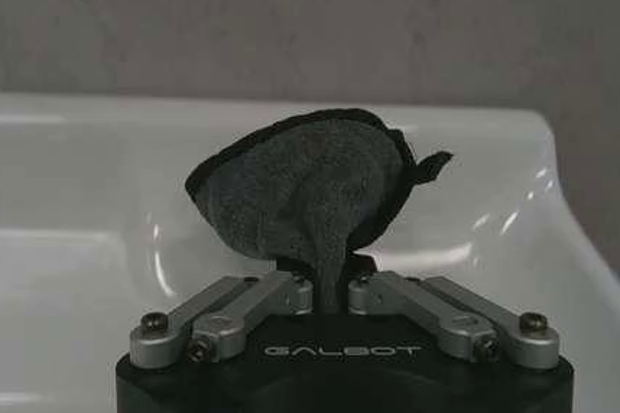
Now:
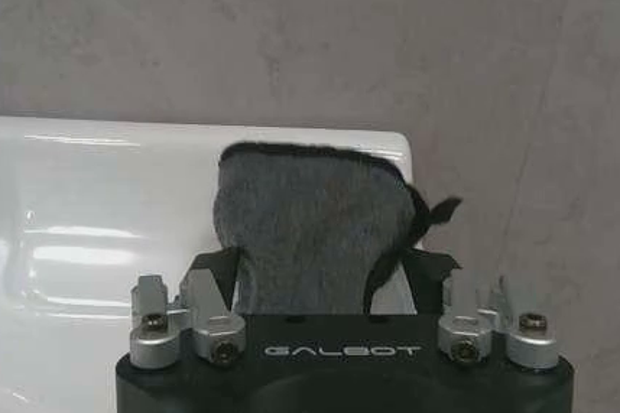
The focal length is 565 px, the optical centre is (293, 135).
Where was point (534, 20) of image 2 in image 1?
out of view
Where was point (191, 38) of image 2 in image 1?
[335, 10]
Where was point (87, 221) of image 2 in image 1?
hidden
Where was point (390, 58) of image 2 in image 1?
[537, 34]
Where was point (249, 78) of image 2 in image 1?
[389, 55]
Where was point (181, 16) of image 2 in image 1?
out of view
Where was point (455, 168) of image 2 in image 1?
[575, 144]
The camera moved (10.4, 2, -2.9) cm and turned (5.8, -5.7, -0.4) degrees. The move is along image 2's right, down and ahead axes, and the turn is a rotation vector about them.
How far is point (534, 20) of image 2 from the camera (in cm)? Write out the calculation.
Match in image 1: out of view, so can't triangulate
Estimated depth ≈ 30.5 cm
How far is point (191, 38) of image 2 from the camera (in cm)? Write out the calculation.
Match in image 1: (335, 10)
Lens distortion: small
Corrected for the turn = (335, 10) rotated by (-5.8, 5.7, 0.4) degrees = (392, 68)
Disparity in x = 392 - 191 = 201 px
Pixels from centre = 392 - 293 = 99 px
Depth = (focal length · move right - pixels from centre · move ahead) / disparity = (565 · 10.4 - 99 · (-2.9)) / 201 = (5876 - (-287.1)) / 201 = 6163.1 / 201 = 30.7 cm
